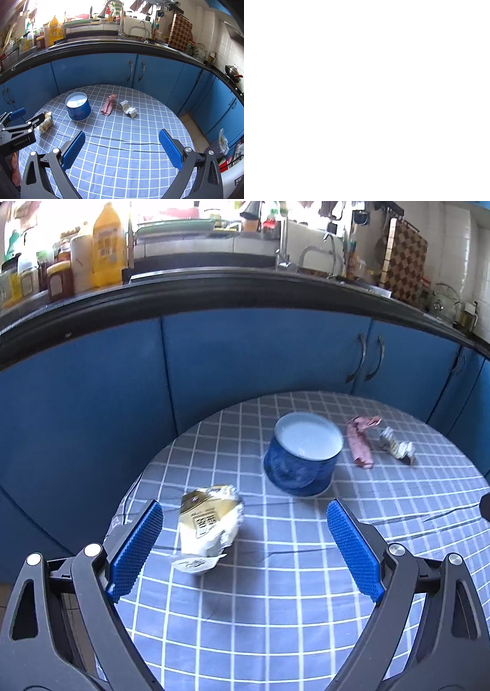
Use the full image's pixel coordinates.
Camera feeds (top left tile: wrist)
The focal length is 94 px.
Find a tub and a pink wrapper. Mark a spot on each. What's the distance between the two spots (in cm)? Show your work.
Tub: pixel (78, 107), depth ≈ 24.0 cm
Pink wrapper: pixel (109, 105), depth ≈ 32.0 cm
Offset across the image ≈ 7.6 cm
Depth offset = 32.0 - 24.0 = 8.0 cm
Distance = sqrt(offset across the image^2 + depth offset^2) = sqrt(7.6^2 + 8.0^2) = 11.0 cm
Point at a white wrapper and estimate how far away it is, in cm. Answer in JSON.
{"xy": [128, 108], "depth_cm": 31.1}
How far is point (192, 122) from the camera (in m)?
1.091
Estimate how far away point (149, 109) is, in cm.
33.3
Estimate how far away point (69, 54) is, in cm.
28.1
